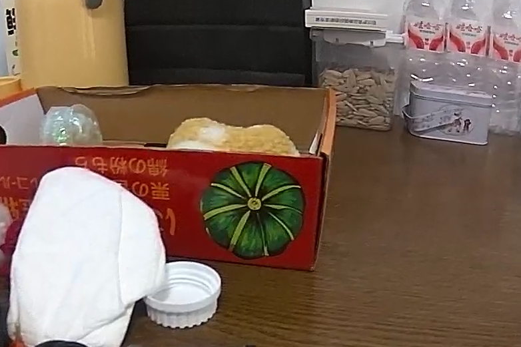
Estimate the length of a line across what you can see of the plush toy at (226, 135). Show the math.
True size ≈ 8.9 cm
Endpoints: (173, 132), (289, 139)
Size in the image = sqrt((289 - 173)^2 + (139 - 132)^2) = 116 px
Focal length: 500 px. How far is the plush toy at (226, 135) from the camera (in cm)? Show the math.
Depth = focal length * true size / size in the image = 500 * 8.9 / 116 = 38.4 cm
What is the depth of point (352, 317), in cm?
24.8
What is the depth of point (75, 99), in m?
0.52
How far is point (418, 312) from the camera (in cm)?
24.7
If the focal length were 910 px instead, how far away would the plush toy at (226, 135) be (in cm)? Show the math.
Depth = focal length * true size / size in the image = 910 * 8.9 / 116 = 69.8 cm
